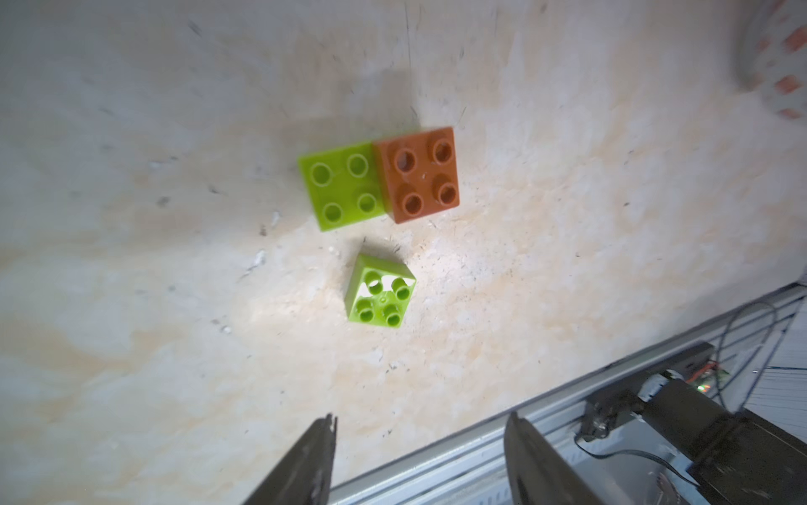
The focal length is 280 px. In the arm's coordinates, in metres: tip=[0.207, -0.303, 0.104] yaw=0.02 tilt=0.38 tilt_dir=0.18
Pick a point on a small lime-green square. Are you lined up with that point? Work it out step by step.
Small lime-green square: pixel (380, 291)
Where the gripper would land: (366, 315)
Offset right in the image ≈ 0.009 m
Offset up in the image ≈ 0.011 m
Image right, in the arm's axes = (cos(yaw), sin(yaw)) = (cos(0.02), sin(0.02)) = (1.000, 0.020)
Image up, in the arm's axes = (-sin(yaw), cos(yaw)) = (-0.020, 1.000)
Move = offset right × image right + offset up × image up = 0.009 × (1.000, 0.020) + 0.011 × (-0.020, 1.000) = (0.009, 0.011) m
Target = tip + move = (0.207, -0.303) + (0.009, 0.011) = (0.216, -0.292) m
Distance to move = √(0.009² + 0.011²) = 0.014 m
Lined up (within 0.02 m)? 0.014 < 0.02, so yes
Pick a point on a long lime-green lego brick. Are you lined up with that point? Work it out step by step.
Long lime-green lego brick: pixel (336, 188)
Where the gripper would land: (366, 315)
Offset right in the image ≈ -0.009 m
Offset up in the image ≈ 0.063 m
Image right, in the arm's axes = (cos(yaw), sin(yaw)) = (cos(0.02), sin(0.02)) = (1.000, 0.020)
Image up, in the arm's axes = (-sin(yaw), cos(yaw)) = (-0.020, 1.000)
Move = offset right × image right + offset up × image up = -0.009 × (1.000, 0.020) + 0.063 × (-0.020, 1.000) = (-0.010, 0.063) m
Target = tip + move = (0.207, -0.303) + (-0.010, 0.063) = (0.197, -0.240) m
Distance to move = √((-0.010)² + 0.063²) = 0.064 m
Lined up (within 0.02 m)? 0.064 ≥ 0.02, so no
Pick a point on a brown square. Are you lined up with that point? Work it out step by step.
Brown square: pixel (416, 175)
Where the gripper would land: (366, 315)
Offset right in the image ≈ 0.021 m
Offset up in the image ≈ 0.070 m
Image right, in the arm's axes = (cos(yaw), sin(yaw)) = (cos(0.02), sin(0.02)) = (1.000, 0.020)
Image up, in the arm's axes = (-sin(yaw), cos(yaw)) = (-0.020, 1.000)
Move = offset right × image right + offset up × image up = 0.021 × (1.000, 0.020) + 0.070 × (-0.020, 1.000) = (0.020, 0.070) m
Target = tip + move = (0.207, -0.303) + (0.020, 0.070) = (0.227, -0.233) m
Distance to move = √(0.020² + 0.070²) = 0.073 m
Lined up (within 0.02 m)? 0.073 ≥ 0.02, so no
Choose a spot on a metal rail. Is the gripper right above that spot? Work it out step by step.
Metal rail: pixel (458, 454)
Where the gripper would land: (366, 315)
Offset right in the image ≈ 0.080 m
Offset up in the image ≈ -0.177 m
Image right, in the arm's axes = (cos(yaw), sin(yaw)) = (cos(0.02), sin(0.02)) = (1.000, 0.020)
Image up, in the arm's axes = (-sin(yaw), cos(yaw)) = (-0.020, 1.000)
Move = offset right × image right + offset up × image up = 0.080 × (1.000, 0.020) + (-0.177) × (-0.020, 1.000) = (0.084, -0.175) m
Target = tip + move = (0.207, -0.303) + (0.084, -0.175) = (0.291, -0.478) m
Distance to move = √(0.084² + (-0.175)²) = 0.194 m
Lined up (within 0.02 m)? 0.194 ≥ 0.02, so no
